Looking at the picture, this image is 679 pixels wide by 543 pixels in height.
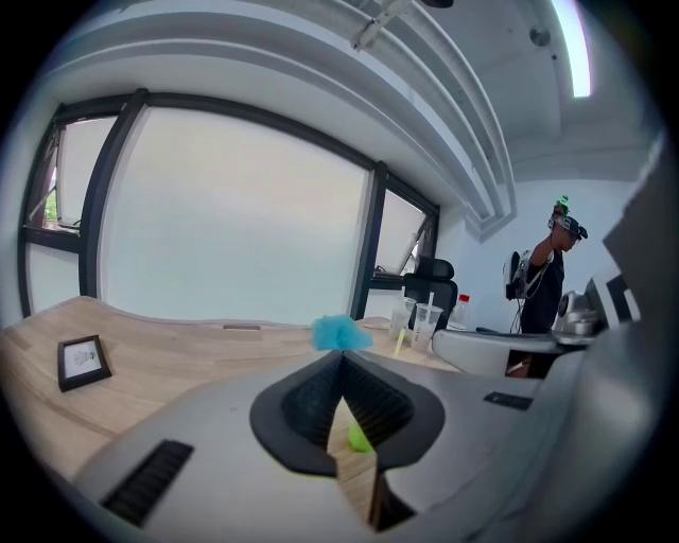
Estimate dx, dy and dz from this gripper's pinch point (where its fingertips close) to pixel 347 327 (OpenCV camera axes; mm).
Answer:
(25, 124, 355)

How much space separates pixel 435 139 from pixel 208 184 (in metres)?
1.478

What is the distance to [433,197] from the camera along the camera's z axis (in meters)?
1.364

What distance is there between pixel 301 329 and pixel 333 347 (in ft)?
0.567

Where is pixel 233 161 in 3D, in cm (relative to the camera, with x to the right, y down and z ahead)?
(-53.5, -55.8, 65.7)

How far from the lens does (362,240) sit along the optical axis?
3.601ft

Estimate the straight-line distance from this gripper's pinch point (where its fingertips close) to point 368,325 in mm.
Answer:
626

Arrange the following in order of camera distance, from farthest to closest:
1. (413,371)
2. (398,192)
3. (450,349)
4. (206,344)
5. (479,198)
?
(479,198) → (398,192) → (206,344) → (450,349) → (413,371)

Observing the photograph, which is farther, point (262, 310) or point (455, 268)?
point (455, 268)

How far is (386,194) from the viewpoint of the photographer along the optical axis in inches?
50.23

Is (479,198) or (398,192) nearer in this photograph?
(398,192)

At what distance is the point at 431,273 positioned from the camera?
1045mm

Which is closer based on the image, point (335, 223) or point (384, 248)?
point (335, 223)

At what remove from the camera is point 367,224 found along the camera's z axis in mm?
1069

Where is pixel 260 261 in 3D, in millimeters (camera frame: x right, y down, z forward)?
(-409, -38, 812)

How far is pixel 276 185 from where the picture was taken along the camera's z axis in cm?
79.2

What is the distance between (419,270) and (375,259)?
31.5 cm

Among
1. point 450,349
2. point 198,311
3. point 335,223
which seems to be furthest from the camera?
point 335,223

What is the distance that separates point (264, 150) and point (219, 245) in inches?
22.69

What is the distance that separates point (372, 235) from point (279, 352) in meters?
0.900

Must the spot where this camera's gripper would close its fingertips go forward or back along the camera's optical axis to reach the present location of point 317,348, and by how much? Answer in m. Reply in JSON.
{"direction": "forward", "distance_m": 0.313}

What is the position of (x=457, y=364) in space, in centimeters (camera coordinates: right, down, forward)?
(8.7, 6.9, 8.9)

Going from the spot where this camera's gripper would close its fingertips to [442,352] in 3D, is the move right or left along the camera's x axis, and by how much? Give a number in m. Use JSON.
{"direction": "right", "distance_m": 0.074}

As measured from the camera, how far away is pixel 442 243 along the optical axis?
1.464m

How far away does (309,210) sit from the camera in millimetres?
911

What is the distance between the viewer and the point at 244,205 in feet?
2.388

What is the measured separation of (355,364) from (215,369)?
0.343 meters
